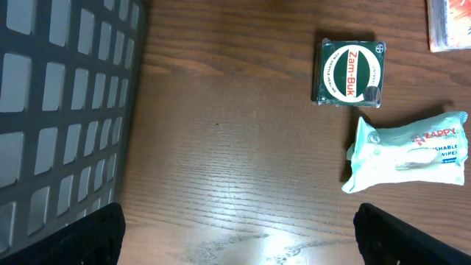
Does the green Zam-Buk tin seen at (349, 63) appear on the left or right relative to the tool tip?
right
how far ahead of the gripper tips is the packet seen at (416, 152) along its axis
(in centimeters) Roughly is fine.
12
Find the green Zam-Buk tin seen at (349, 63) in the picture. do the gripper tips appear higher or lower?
lower
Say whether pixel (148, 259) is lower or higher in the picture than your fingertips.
lower
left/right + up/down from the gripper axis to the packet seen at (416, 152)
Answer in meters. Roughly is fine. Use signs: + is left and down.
(-0.17, 0.04)
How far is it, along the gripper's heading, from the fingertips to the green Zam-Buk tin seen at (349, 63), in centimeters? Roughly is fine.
17
